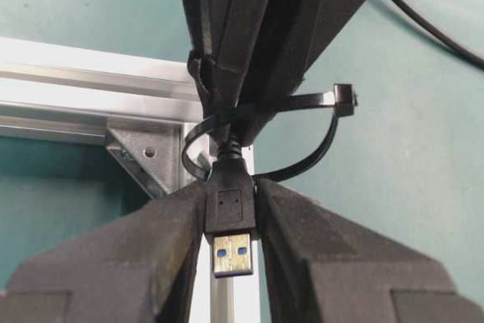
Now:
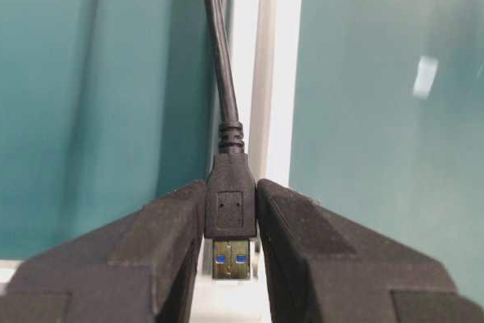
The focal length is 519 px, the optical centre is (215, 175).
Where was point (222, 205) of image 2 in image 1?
moved
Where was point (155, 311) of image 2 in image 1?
on the gripper
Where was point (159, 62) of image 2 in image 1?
out of view
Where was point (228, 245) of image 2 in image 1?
moved
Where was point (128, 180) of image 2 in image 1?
out of view
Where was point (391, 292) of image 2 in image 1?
on the gripper
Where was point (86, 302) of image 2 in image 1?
on the gripper
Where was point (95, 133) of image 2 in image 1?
out of view
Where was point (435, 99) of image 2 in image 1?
out of view
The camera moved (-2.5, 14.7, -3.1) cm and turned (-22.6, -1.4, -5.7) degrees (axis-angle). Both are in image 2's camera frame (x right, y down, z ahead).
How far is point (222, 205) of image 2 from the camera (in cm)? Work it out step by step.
Same point in image 1: it moved, so can't triangulate
Depth ≈ 14.4 cm
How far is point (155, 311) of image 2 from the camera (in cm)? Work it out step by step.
Same point in image 1: it moves with the camera, so can't triangulate
Depth ≈ 8.3 cm
